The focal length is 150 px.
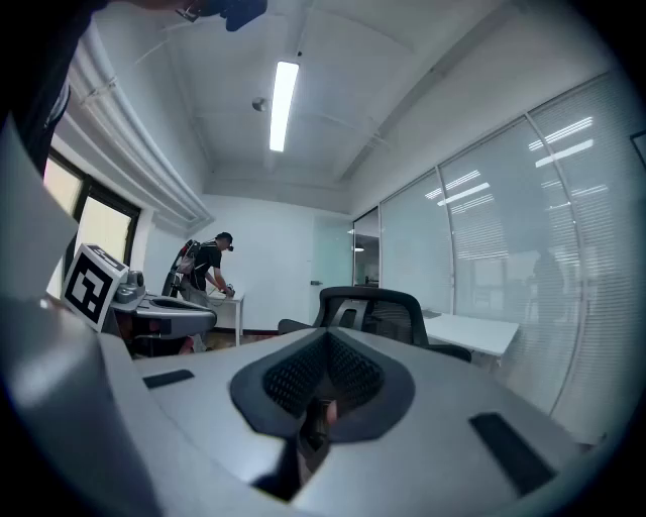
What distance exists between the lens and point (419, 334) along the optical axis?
0.328 m

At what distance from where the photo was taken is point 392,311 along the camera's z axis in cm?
33.9

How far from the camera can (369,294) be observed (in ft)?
1.151
